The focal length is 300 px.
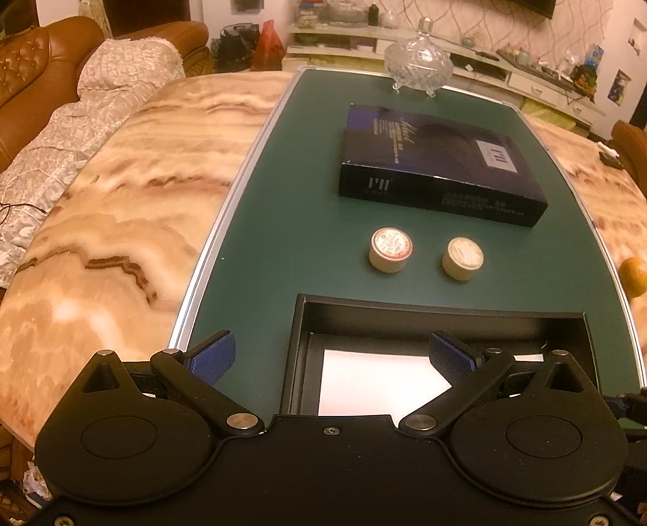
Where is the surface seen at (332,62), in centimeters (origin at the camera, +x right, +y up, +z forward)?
(0.8, 121.7, 158.2)

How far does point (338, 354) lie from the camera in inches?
9.40

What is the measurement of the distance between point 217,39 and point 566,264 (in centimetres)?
218.6

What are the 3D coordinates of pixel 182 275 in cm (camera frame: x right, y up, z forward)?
(-15.4, -1.5, 28.8)

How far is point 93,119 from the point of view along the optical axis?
696mm

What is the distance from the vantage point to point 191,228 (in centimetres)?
32.7

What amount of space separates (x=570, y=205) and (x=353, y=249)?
40.1 centimetres

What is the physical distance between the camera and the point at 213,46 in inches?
61.90

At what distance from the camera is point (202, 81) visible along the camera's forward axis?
61.2cm

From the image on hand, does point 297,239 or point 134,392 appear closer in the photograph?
point 134,392

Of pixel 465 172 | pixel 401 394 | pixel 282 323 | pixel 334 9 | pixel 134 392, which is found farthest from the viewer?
pixel 334 9

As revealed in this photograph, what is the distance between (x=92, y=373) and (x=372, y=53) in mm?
1952

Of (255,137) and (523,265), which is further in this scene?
(255,137)

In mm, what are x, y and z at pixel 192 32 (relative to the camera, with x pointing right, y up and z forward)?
(-640, 1055, 997)

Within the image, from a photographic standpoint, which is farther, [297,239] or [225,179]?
[225,179]

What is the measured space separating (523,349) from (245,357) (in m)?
0.257

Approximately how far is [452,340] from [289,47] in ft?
6.592

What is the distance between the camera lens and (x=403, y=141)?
348 millimetres

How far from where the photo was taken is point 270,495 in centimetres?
4.0

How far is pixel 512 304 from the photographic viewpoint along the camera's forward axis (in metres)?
0.277

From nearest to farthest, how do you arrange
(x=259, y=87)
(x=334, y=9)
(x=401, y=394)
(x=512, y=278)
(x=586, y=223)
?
(x=401, y=394) < (x=512, y=278) < (x=586, y=223) < (x=259, y=87) < (x=334, y=9)

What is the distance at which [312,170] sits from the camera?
37.6 centimetres

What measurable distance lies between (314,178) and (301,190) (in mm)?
27
